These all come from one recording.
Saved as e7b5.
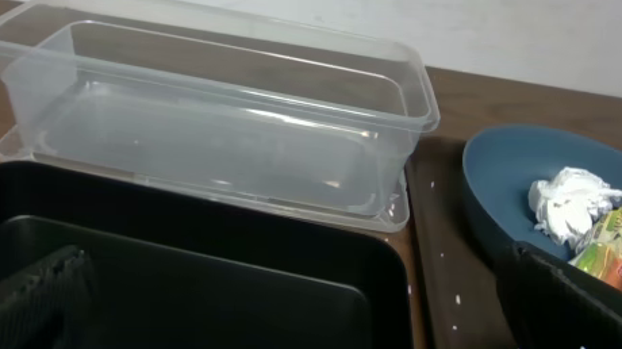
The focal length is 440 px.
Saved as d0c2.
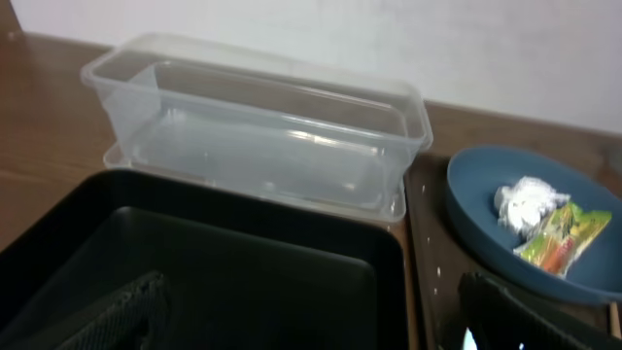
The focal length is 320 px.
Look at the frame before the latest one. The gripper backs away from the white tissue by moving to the left.
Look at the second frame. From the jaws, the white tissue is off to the right as seen in the photo.
